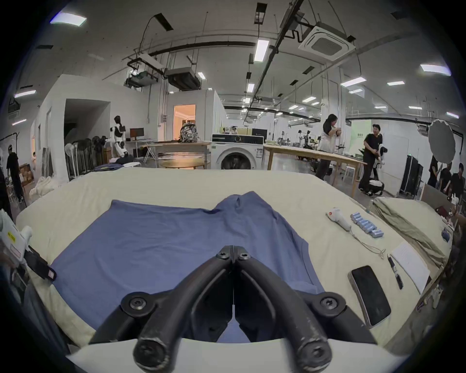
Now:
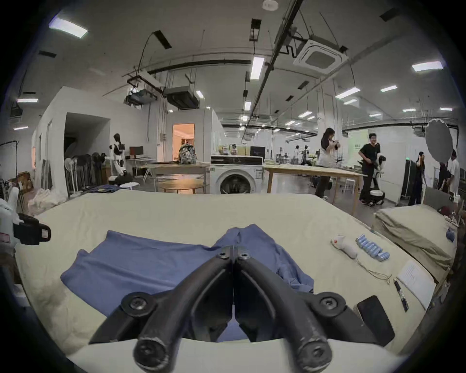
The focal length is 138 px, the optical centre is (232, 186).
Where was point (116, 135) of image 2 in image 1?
[117, 118]
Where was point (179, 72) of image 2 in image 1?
[181, 53]
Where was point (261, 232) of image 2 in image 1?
[259, 198]
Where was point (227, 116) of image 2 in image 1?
[229, 98]
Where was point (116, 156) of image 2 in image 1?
[117, 138]
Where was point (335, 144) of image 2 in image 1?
[336, 129]
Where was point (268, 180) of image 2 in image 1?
[268, 160]
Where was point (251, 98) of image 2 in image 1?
[254, 80]
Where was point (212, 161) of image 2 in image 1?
[213, 139]
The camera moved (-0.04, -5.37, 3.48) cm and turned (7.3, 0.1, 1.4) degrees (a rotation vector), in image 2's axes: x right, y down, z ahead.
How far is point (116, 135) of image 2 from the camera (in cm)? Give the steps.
In image 1: (117, 118)
Lens distortion: too large to triangulate
Estimated depth ≈ 274.7 cm
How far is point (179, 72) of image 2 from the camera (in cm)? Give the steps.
In image 1: (181, 53)
Lens distortion: too large to triangulate
Estimated depth ≈ 496.8 cm
